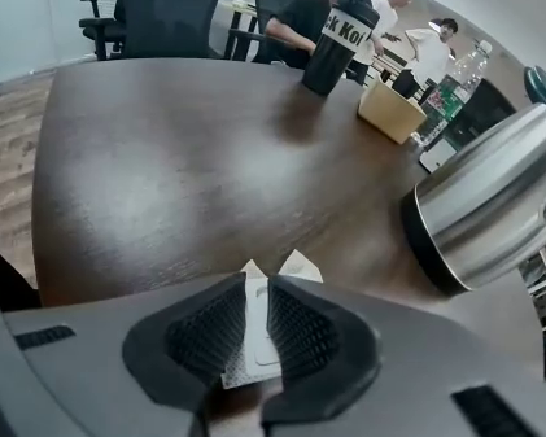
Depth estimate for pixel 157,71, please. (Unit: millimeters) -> 191 mm
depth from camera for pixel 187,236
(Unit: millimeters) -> 120 mm
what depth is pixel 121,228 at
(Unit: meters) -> 0.103 m
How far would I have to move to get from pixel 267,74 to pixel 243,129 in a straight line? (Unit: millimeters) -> 209 mm
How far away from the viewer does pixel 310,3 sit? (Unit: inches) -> 23.7 in
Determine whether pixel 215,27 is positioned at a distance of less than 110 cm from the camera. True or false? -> False
